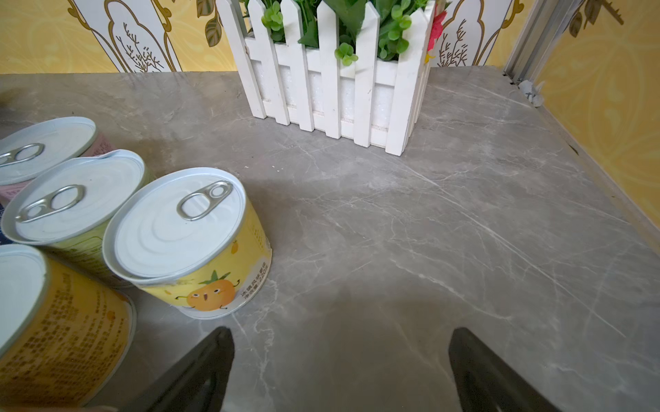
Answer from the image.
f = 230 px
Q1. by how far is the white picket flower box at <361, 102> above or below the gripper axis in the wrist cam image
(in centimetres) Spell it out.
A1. up seven centimetres

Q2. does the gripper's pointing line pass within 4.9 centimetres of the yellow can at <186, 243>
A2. no

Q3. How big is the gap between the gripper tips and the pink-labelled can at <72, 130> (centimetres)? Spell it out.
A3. twenty-seven centimetres

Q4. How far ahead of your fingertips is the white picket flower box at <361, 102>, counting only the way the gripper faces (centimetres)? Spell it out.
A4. nineteen centimetres

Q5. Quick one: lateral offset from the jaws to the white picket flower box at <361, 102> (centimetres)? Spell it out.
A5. right two centimetres

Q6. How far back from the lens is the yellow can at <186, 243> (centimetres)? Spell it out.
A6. thirteen centimetres

